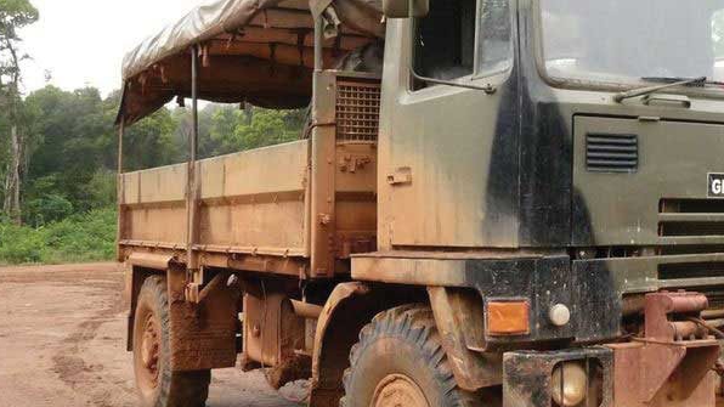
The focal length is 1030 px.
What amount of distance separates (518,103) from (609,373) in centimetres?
110

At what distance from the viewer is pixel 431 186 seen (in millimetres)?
4524

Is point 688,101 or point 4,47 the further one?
point 4,47

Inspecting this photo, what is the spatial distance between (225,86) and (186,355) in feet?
7.26

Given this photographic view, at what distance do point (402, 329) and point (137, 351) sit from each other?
15.5 ft

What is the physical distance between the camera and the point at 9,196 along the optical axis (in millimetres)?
38206

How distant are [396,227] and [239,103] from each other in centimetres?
462

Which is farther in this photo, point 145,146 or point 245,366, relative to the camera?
point 145,146

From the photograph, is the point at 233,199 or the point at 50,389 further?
the point at 50,389

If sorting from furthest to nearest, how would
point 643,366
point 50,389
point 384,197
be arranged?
point 50,389, point 384,197, point 643,366

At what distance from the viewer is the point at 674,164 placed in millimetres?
4153

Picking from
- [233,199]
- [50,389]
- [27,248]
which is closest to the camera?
[233,199]

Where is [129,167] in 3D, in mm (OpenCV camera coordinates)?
(-9571, -1511, 43107)

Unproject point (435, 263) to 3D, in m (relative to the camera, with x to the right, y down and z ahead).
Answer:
(0.30, 0.24, 4.17)

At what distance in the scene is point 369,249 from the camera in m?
5.33

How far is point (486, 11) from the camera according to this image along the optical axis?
437 centimetres

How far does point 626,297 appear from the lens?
4061 mm

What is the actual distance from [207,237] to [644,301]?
3814mm

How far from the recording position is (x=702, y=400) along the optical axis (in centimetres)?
384

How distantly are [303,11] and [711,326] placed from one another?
3.62 meters

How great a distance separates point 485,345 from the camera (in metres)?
3.96

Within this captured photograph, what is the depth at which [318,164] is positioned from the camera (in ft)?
16.9

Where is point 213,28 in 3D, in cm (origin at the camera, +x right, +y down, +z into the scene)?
(-94, -110, 654)
